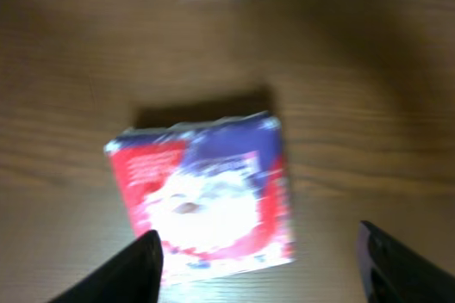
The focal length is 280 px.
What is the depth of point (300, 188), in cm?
27.7
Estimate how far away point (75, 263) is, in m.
0.262
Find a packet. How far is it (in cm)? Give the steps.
Position in the image: (201, 178)
Edge pixels: (190, 123), (210, 277)
Size in pixels = √((210 - 190)² + (277 - 123)²) = 155 px
Physical size ≈ 12.1 cm
Distance from the camera = focal length · physical size / size in pixels = 280 · 12.1 / 155 = 21.9 cm
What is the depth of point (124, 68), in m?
0.253
